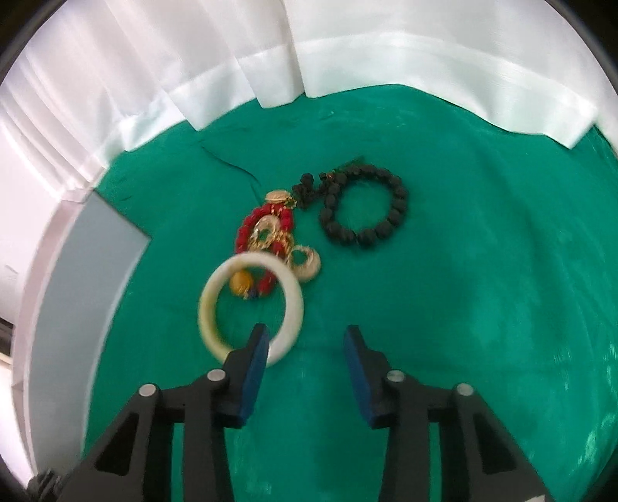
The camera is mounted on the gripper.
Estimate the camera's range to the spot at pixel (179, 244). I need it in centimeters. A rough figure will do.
It's 21 centimeters away.
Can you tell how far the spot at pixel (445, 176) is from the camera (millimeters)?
I'd say 156 millimeters.
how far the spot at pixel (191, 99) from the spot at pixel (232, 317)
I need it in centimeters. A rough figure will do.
Around 36 centimeters.
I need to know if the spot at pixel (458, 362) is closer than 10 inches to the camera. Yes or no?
yes
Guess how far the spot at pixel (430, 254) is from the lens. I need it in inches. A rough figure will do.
5 inches, roughly.
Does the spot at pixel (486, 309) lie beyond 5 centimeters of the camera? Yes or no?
yes
